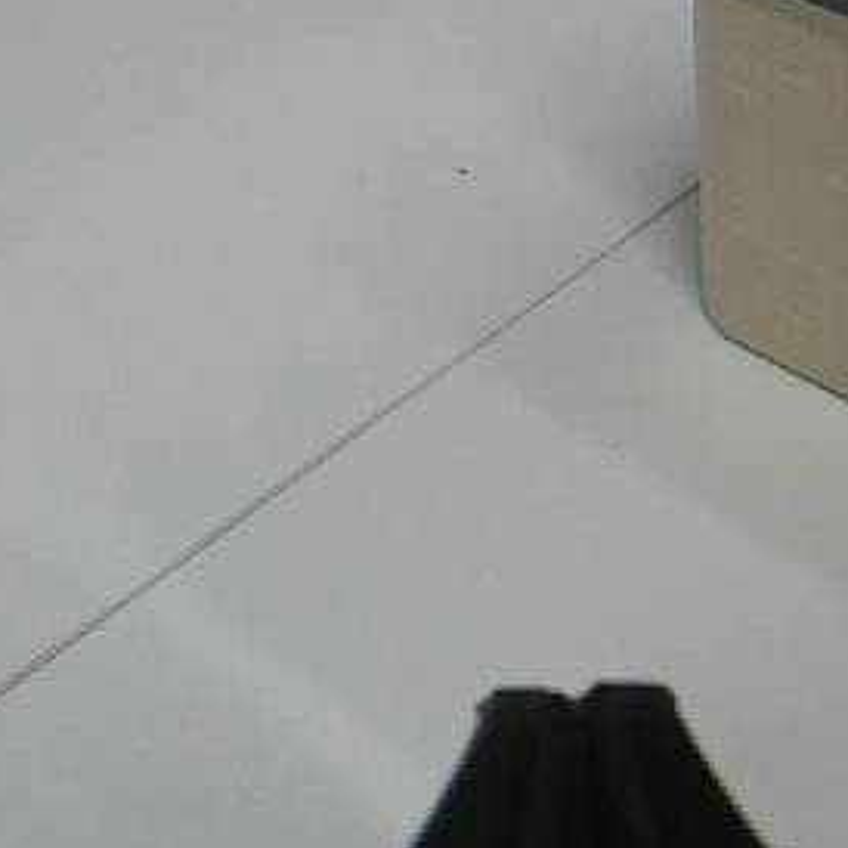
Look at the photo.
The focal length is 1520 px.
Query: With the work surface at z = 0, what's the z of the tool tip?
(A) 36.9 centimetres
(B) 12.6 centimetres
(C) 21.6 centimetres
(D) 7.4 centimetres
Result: A
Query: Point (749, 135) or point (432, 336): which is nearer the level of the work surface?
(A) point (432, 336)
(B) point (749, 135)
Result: A
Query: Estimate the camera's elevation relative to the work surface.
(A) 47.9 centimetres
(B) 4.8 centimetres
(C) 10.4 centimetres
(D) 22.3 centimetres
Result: A
